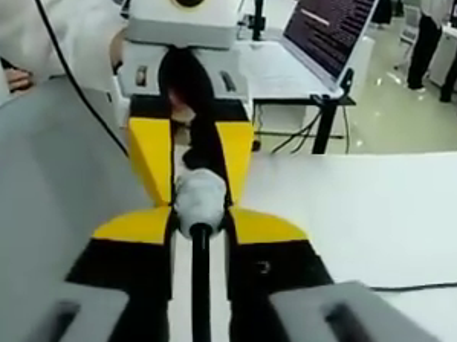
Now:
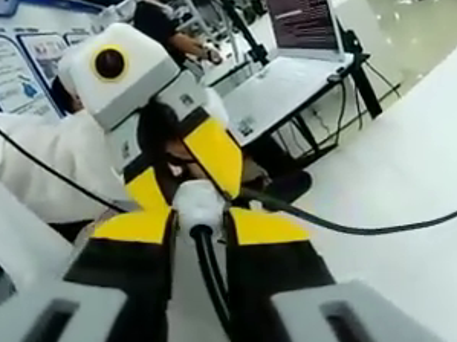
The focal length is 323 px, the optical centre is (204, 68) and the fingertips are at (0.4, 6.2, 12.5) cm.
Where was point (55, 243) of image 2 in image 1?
out of view
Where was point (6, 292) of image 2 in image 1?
out of view
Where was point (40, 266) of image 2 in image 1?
out of view
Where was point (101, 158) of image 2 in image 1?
[97, 46]
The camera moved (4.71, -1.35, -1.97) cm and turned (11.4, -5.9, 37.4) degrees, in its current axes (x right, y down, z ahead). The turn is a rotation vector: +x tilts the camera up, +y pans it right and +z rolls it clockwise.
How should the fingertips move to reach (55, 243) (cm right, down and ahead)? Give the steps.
In image 1: out of view, so can't triangulate
Depth by eye: about 27.8 cm
Right of the camera: about -15.7 cm
Down from the camera: about 18.4 cm
From the fingertips = (right, down, depth) - fingertips = (-15.7, 18.4, 27.8) - (0.4, 6.2, 12.5) = (-16.1, 12.2, 15.3) cm
If I closed now, would that point be between the fingertips? no
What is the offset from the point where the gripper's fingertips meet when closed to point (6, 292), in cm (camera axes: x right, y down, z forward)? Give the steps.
In image 1: out of view, so can't triangulate
Depth by eye: about 17.4 cm
Right of the camera: about -15.8 cm
Down from the camera: about 17.9 cm
From the fingertips = (right, down, depth) - fingertips = (-15.8, 17.9, 17.4) - (0.4, 6.2, 12.5) = (-16.2, 11.7, 4.9) cm
If I closed now, would that point be between the fingertips? no
